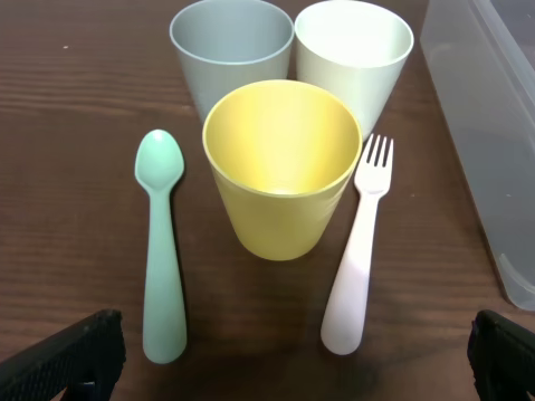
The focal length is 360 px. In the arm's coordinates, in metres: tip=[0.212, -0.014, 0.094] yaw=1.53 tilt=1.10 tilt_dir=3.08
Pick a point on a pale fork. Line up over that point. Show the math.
Pale fork: at (345, 314)
Spot straight below the gripper: (276, 397)
Offset right in the image ≈ 0.037 m
Offset up in the image ≈ 0.042 m
Image right, in the arm's axes = (cos(yaw), sin(yaw)) = (cos(1.53), sin(1.53)) = (0.041, 0.999)
Image up, in the arm's axes = (-sin(yaw), cos(yaw)) = (-0.999, 0.041)
Move = offset right × image right + offset up × image up = 0.037 × (0.041, 0.999) + 0.042 × (-0.999, 0.041) = (-0.040, 0.039) m
Target = tip + move = (0.212, -0.014) + (-0.040, 0.039) = (0.172, 0.025) m
Distance to move = √((-0.040)² + 0.039²) = 0.056 m
Lined up before the move (within 0.02 m)? 0.056 ≥ 0.02, so no
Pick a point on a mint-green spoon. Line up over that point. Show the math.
Mint-green spoon: at (159, 160)
Spot straight below the gripper: (276, 397)
Offset right in the image ≈ -0.086 m
Offset up in the image ≈ 0.142 m
Image right, in the arm's axes = (cos(yaw), sin(yaw)) = (cos(1.53), sin(1.53)) = (0.041, 0.999)
Image up, in the arm's axes = (-sin(yaw), cos(yaw)) = (-0.999, 0.041)
Move = offset right × image right + offset up × image up = -0.086 × (0.041, 0.999) + 0.142 × (-0.999, 0.041) = (-0.145, -0.080) m
Target = tip + move = (0.212, -0.014) + (-0.145, -0.080) = (0.067, -0.094) m
Distance to move = √((-0.145)² + (-0.080)²) = 0.166 m
Lined up before the move (within 0.02 m)? 0.166 ≥ 0.02, so no
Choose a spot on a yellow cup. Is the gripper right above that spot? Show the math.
Yellow cup: at (280, 130)
Spot straight below the gripper: (276, 397)
Offset right in the image ≈ -0.003 m
Offset up in the image ≈ 0.127 m
Image right, in the arm's axes = (cos(yaw), sin(yaw)) = (cos(1.53), sin(1.53)) = (0.041, 0.999)
Image up, in the arm's axes = (-sin(yaw), cos(yaw)) = (-0.999, 0.041)
Move = offset right × image right + offset up × image up = -0.003 × (0.041, 0.999) + 0.127 × (-0.999, 0.041) = (-0.127, 0.002) m
Target = tip + move = (0.212, -0.014) + (-0.127, 0.002) = (0.085, -0.012) m
Distance to move = √((-0.127)² + 0.002²) = 0.127 m
Lined up (within 0.02 m)? 0.127 ≥ 0.02, so no
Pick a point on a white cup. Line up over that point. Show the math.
White cup: at (354, 44)
Spot straight below the gripper: (276, 397)
Offset right in the image ≈ 0.047 m
Offset up in the image ≈ 0.217 m
Image right, in the arm's axes = (cos(yaw), sin(yaw)) = (cos(1.53), sin(1.53)) = (0.041, 0.999)
Image up, in the arm's axes = (-sin(yaw), cos(yaw)) = (-0.999, 0.041)
Move = offset right × image right + offset up × image up = 0.047 × (0.041, 0.999) + 0.217 × (-0.999, 0.041) = (-0.215, 0.056) m
Target = tip + move = (0.212, -0.014) + (-0.215, 0.056) = (-0.003, 0.042) m
Distance to move = √((-0.215)² + 0.056²) = 0.222 m
Lined up before the move (within 0.02 m)? 0.222 ≥ 0.02, so no
